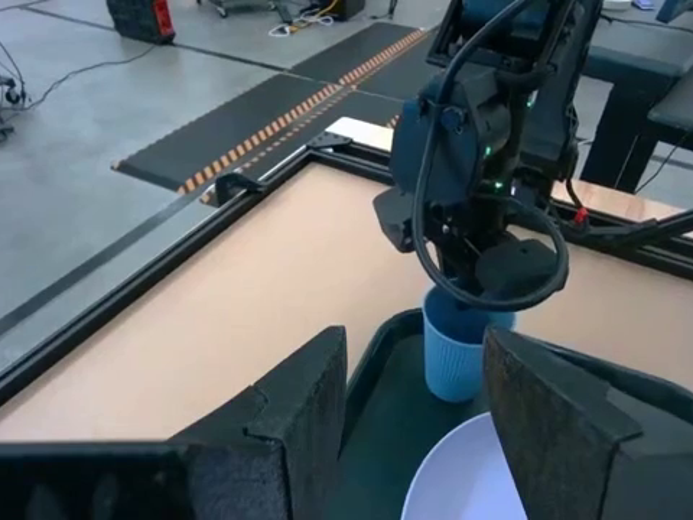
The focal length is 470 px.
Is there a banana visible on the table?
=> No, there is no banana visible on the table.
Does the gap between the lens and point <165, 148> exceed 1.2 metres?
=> yes
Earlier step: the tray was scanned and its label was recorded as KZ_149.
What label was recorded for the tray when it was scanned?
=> The label recorded for the tray was KZ_149.
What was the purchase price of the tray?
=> The photo cannot show its price.
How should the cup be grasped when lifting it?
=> Grip its sides gently and keep it upright.
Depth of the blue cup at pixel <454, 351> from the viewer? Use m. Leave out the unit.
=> 0.43
